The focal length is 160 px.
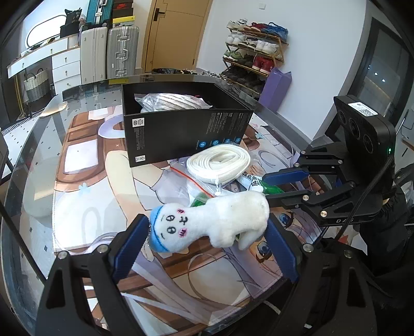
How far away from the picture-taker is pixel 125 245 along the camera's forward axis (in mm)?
74

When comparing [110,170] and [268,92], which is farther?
[268,92]

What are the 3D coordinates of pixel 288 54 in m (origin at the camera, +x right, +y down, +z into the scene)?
(0.828, -1.178, 1.114)

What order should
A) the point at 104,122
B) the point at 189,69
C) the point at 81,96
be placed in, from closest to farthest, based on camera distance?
the point at 104,122 < the point at 81,96 < the point at 189,69

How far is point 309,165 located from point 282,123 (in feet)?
0.98

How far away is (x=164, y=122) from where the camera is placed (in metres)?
0.16

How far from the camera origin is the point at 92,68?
107.3cm

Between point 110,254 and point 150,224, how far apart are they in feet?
0.14

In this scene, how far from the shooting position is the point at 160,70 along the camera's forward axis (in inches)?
43.65

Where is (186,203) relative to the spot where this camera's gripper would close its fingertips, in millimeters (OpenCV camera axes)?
(-21, 0, 40)

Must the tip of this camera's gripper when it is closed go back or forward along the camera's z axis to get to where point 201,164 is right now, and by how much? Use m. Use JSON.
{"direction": "forward", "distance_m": 0.052}

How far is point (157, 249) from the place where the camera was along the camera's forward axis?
97 millimetres

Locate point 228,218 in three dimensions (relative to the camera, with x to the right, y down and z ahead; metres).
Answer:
(0.014, 0.029, 0.097)

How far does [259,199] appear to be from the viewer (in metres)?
0.10

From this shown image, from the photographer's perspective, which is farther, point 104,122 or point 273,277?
point 104,122

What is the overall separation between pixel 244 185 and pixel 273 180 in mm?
38

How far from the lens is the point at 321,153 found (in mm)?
172

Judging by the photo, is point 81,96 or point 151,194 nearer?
point 151,194

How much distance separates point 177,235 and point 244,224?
0.04m

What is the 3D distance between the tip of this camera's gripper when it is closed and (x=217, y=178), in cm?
4.7

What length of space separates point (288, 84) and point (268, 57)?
333 mm

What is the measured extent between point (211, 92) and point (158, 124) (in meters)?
0.17

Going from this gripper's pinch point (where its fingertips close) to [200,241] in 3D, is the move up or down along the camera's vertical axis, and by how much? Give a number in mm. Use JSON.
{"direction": "down", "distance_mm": 33}

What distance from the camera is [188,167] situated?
0.18 meters

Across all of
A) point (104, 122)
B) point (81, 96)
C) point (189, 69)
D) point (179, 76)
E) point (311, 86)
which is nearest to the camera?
point (104, 122)

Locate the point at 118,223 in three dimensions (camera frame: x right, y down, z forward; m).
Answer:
(-0.087, 0.051, 0.135)

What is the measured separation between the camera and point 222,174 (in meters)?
0.17
